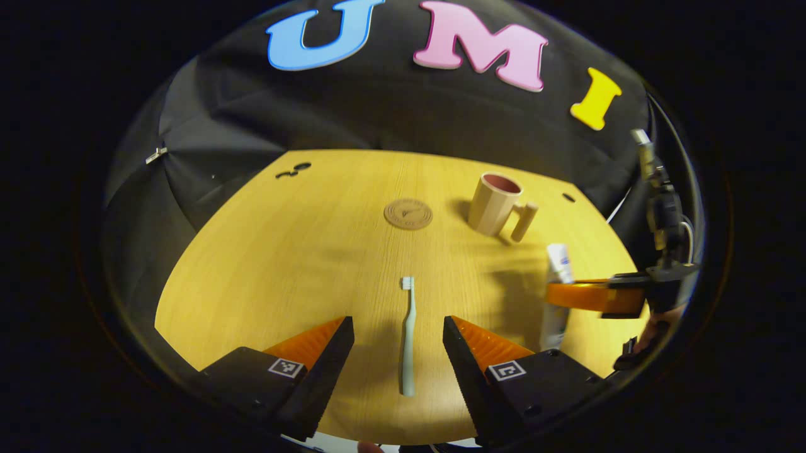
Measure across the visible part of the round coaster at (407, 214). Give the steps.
Physical size ≈ 9.3 cm
Endpoints: (383, 214), (432, 214)
Size in the image = 432 − 383 = 49 px
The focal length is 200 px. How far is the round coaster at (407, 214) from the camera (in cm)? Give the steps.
Distance from the camera = focal length × physical size / size in the image = 200 × 9.3 / 49 = 38.0 cm
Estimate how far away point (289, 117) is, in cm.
45.2
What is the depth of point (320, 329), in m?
0.113
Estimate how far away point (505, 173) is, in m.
0.547
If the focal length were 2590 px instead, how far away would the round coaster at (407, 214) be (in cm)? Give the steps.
Distance from the camera = focal length × physical size / size in the image = 2590 × 9.3 / 49 = 491.6 cm
